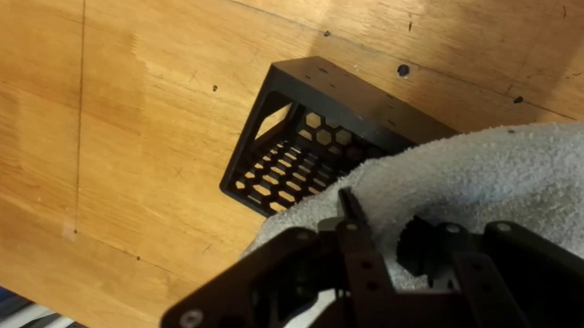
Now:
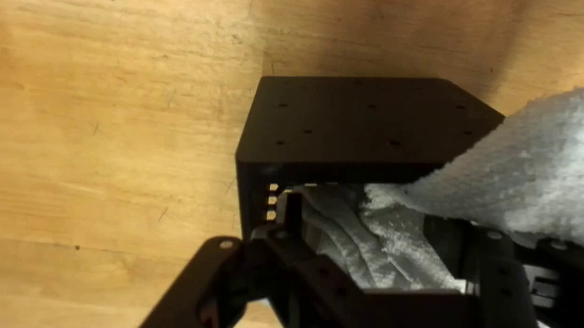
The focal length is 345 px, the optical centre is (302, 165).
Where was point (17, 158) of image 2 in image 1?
[120, 181]
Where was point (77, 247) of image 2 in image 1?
[138, 258]
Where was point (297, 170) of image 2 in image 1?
moved
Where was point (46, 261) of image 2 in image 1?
[113, 263]
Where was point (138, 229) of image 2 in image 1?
[186, 255]
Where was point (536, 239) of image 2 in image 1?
moved
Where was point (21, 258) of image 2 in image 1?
[98, 255]
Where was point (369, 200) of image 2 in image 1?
hidden
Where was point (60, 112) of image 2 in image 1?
[158, 156]
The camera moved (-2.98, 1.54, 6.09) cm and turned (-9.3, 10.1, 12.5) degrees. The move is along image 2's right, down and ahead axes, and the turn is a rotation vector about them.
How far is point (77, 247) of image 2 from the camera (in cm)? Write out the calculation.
In image 1: (138, 258)
Lens distortion: small
Corrected for the turn = (138, 258) rotated by (9.3, -10.1, -12.5) degrees = (85, 248)
Disparity in x = 85 - 77 = 8 px, too small to triangulate
Estimated depth ≈ 32.4 cm
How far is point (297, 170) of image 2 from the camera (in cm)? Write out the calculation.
In image 1: it moved, so can't triangulate
Estimated depth ≈ 13.5 cm
